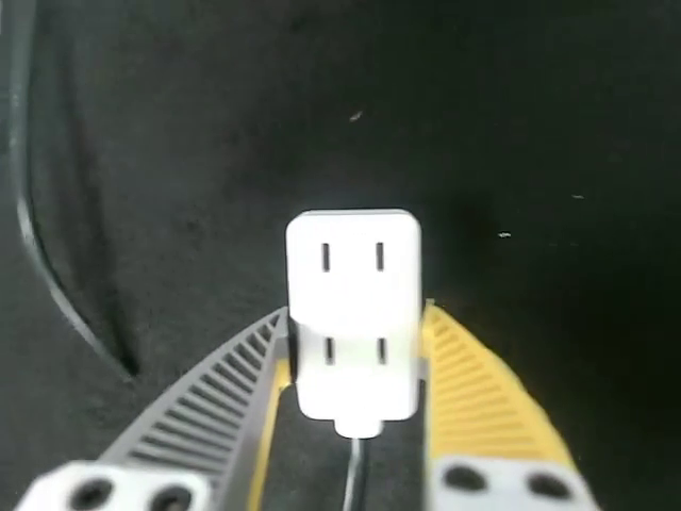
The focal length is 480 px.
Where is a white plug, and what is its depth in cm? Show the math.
Position in the image: (353, 261)
Opposite edges: (352, 211), (358, 436)
Size in the image = sqrt((358 - 352)**2 + (436 - 211)**2) = 225 px
True size ~ 5.6 cm
Depth = focal length * true size / size in the image = 480 * 5.6 / 225 = 11.9 cm
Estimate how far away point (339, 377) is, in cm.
12.0
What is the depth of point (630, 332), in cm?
13.1
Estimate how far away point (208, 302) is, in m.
0.143
